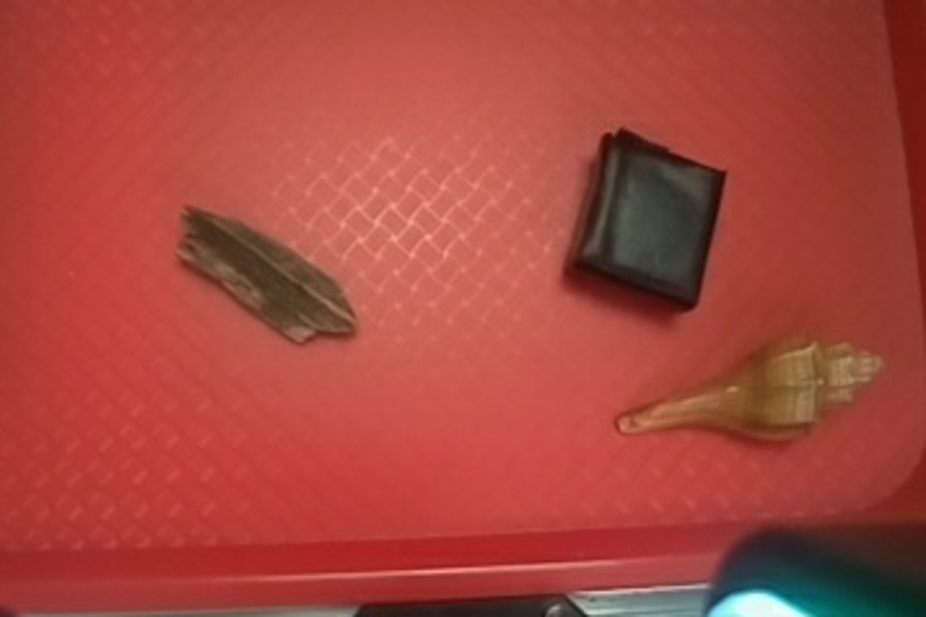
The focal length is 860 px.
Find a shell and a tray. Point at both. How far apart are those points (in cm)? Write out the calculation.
Shell: pixel (766, 390), depth ≈ 27.3 cm
Tray: pixel (29, 58), depth ≈ 30.0 cm
Difference across the image ≈ 27.6 cm
Depth difference = 30.0 - 27.3 = 2.7 cm
Distance = sqrt(difference across the image^2 + depth difference^2) = sqrt(27.6^2 + 2.7^2) = 27.7 cm
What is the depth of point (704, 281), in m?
0.299
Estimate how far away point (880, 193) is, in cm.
30.3
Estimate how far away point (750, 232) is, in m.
0.301
